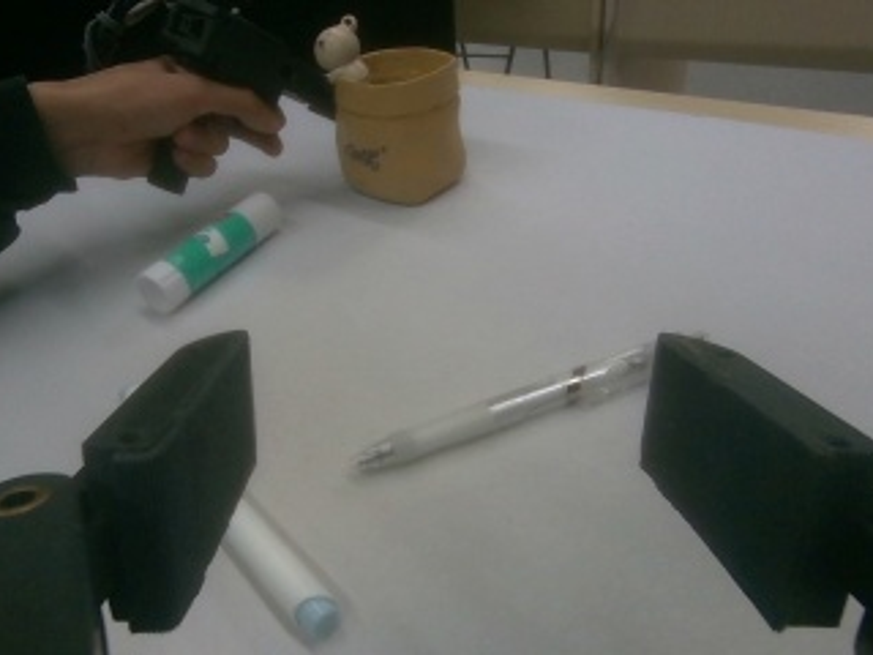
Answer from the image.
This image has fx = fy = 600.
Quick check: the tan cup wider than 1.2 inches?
yes
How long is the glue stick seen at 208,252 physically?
3.9 inches
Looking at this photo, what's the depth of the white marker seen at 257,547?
7.5 inches
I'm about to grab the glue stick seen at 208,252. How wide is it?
0.9 inches
